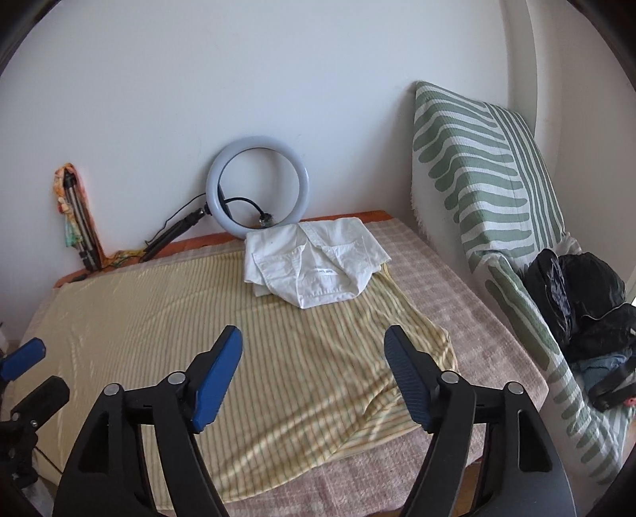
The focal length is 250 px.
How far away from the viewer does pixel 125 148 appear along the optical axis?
1.288 feet

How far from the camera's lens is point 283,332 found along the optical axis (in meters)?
0.35

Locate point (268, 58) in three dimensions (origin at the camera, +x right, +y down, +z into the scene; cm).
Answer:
(-10.1, -44.2, 38.0)

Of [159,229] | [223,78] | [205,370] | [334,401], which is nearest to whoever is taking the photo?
[205,370]

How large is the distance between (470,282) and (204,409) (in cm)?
56.3

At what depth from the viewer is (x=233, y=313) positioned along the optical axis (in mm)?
376

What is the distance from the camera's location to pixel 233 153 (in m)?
0.48

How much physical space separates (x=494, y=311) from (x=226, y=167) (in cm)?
68.3

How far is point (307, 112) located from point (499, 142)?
551 mm

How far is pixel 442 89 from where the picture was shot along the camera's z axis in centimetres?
46.5

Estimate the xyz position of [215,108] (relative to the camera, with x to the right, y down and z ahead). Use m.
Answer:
(-0.219, -0.340, 0.423)

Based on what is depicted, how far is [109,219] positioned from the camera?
46.9 cm

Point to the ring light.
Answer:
(257,186)

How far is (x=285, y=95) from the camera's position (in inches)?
17.61

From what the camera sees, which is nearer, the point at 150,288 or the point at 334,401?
the point at 334,401

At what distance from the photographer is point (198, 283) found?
0.43 m

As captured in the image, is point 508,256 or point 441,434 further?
point 508,256

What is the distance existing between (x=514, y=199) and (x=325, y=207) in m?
0.55
